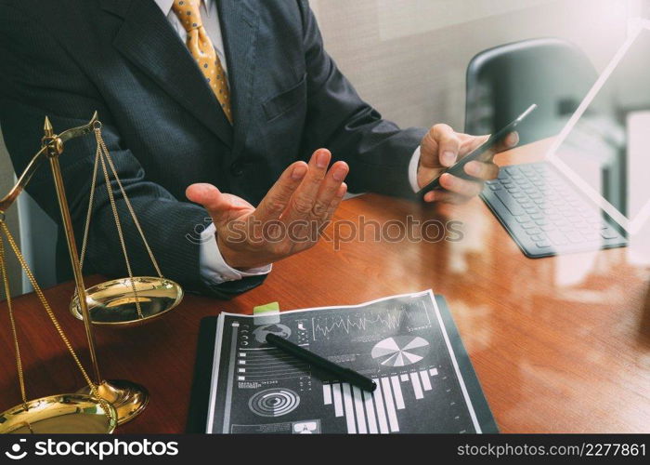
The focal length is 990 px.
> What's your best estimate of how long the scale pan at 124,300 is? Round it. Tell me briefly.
About 10 cm, I think.
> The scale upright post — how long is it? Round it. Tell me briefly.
Around 24 cm, longest side.
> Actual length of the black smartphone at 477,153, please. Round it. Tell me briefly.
Around 15 cm long.
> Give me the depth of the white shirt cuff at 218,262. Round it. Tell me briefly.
Maybe 93 cm.
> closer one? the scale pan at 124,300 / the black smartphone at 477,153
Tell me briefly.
The scale pan is the nearer one.
